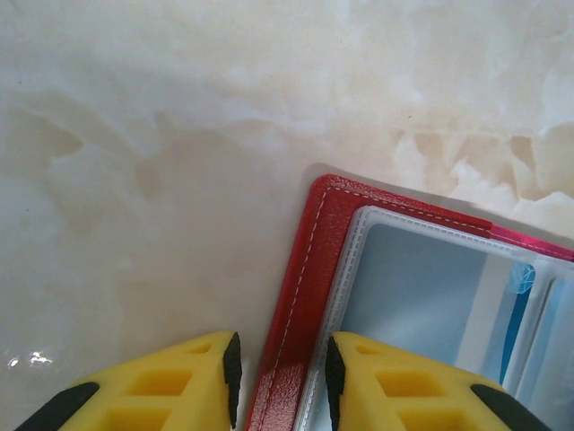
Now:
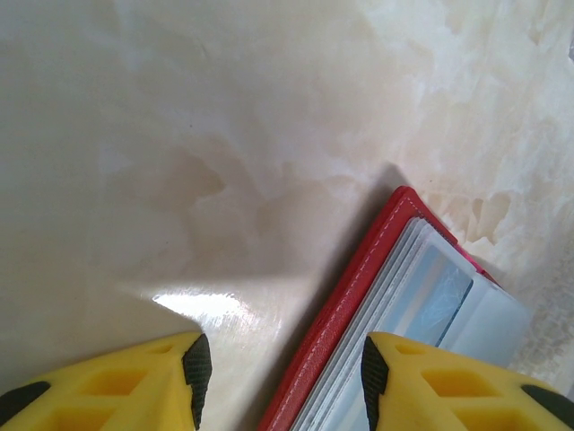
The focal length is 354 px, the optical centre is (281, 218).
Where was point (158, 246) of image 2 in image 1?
[18, 214]
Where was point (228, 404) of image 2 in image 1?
hidden
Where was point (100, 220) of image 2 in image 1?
out of view
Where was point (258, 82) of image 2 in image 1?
[90, 26]
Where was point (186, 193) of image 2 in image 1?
[36, 155]
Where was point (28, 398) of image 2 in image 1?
on the gripper
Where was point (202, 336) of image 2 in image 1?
on the gripper
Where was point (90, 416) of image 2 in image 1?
on the gripper
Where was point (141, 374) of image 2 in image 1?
on the gripper
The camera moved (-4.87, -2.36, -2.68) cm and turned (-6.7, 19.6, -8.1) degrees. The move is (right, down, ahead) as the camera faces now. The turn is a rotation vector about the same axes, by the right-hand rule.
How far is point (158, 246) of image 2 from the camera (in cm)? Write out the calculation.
Match in image 1: (18, 214)
Lens distortion: small
With the camera's turn undone = (18, 214) rotated by (6.7, -19.6, 8.1) degrees = (-248, 95)
Shift in x = -248 − 158 = -406 px
Pixels from centre = -248 − 281 = -529 px
Depth = (focal length × move right − pixels from centre × move ahead) / shift = (354 × (-4.87) − (-529) × (-2.68)) / (-406) = (-1723.98 − 1417.72) / (-406) = -3141.7 / (-406) = 7.7 cm
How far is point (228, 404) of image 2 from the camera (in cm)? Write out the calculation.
Match in image 1: hidden, so can't triangulate
Depth ≈ 10.7 cm
